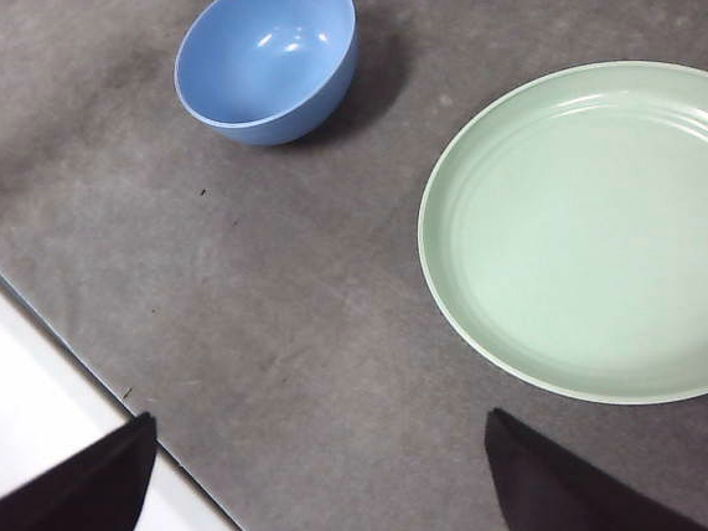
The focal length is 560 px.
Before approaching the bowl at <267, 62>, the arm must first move 4.3 cm to the left and 8.3 cm up.
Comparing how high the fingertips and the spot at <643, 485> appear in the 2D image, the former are higher.
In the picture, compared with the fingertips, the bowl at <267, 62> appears higher.
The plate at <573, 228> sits 25.6 cm from the gripper's fingertips.
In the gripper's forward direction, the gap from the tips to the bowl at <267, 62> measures 38.5 cm.
